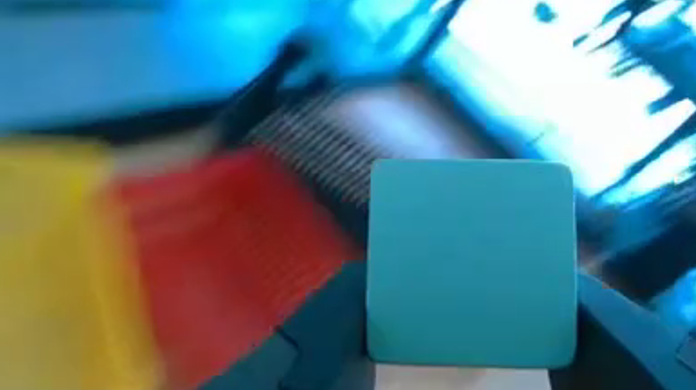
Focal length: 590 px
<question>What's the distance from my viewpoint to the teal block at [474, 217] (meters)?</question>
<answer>0.088 m</answer>
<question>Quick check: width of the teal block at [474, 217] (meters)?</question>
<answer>0.031 m</answer>
